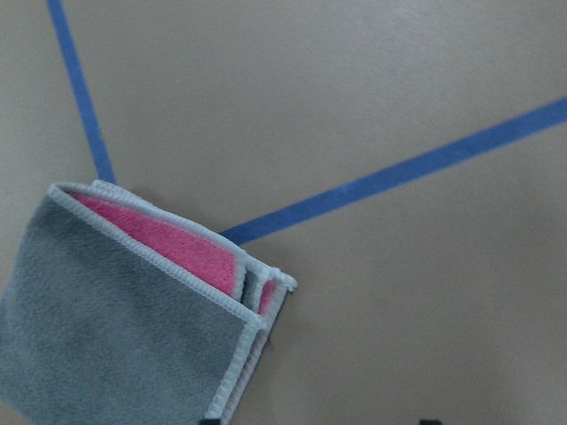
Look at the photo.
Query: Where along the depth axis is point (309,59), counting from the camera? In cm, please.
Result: 21.5 cm
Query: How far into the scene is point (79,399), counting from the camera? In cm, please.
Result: 20.1 cm
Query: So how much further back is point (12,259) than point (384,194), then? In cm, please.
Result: 5.0 cm
